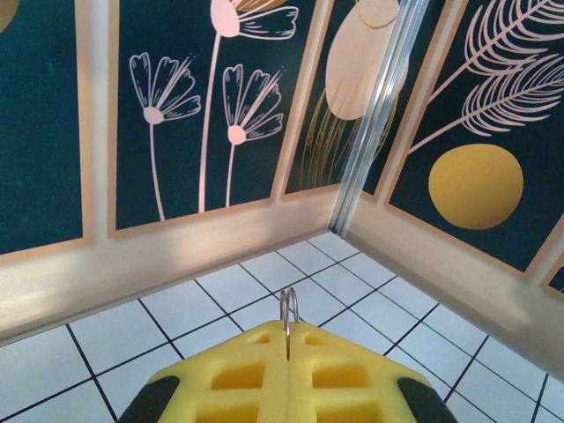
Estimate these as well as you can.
Input: If I'm looking through this camera, how far away is point x=251, y=180?
Output: Point x=251, y=180 appears at a camera distance of 644 mm.
Input: Compute the depth of point x=391, y=213 in camera coordinates.
Output: The range from the camera to point x=391, y=213 is 847 mm.
Input: Looking at this photo, is point x=185, y=213 farther from the camera than point x=54, y=398? Write 1 for yes and 0 for no.
Output: 1
